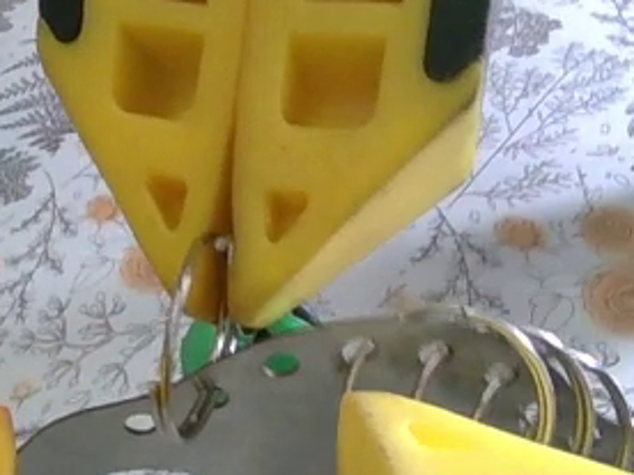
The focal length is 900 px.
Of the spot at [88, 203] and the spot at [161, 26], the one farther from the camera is the spot at [88, 203].
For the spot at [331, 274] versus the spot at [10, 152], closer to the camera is the spot at [331, 274].
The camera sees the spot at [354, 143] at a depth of 9.6 centimeters.
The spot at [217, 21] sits 9.6 centimeters from the camera.
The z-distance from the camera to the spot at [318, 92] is 10.4 centimeters.
